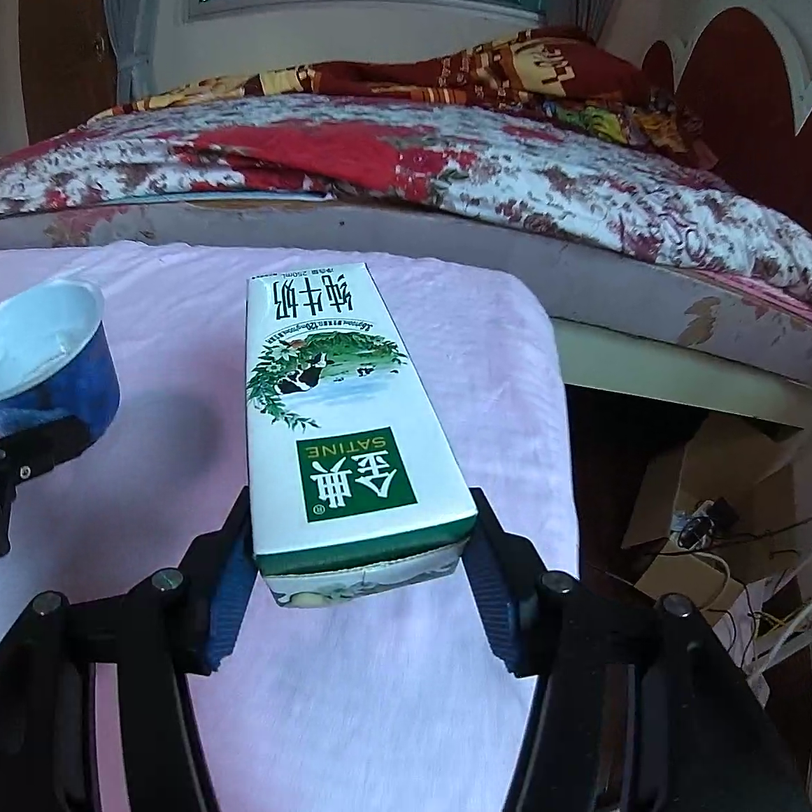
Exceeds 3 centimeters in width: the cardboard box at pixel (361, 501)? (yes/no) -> Yes.
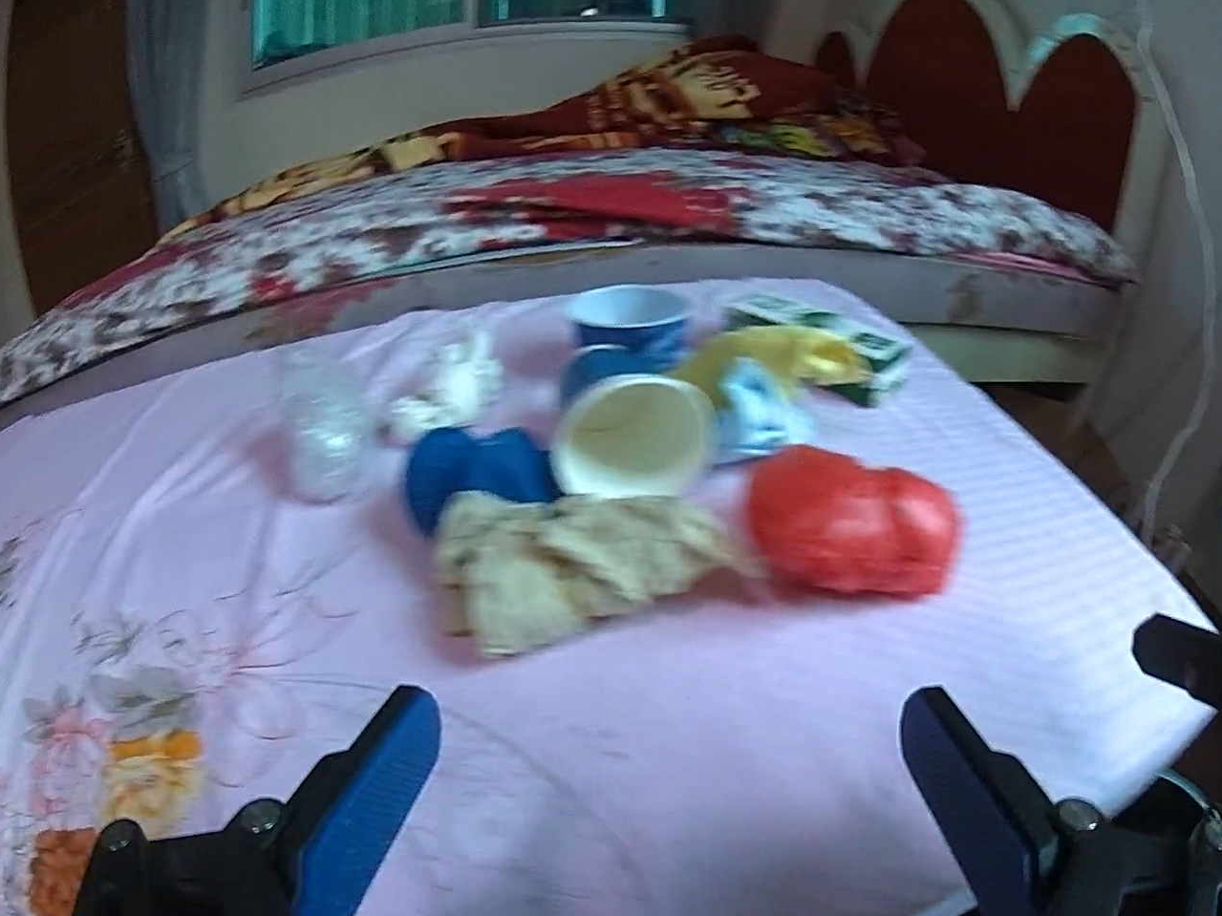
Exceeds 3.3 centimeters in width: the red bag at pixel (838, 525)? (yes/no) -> Yes.
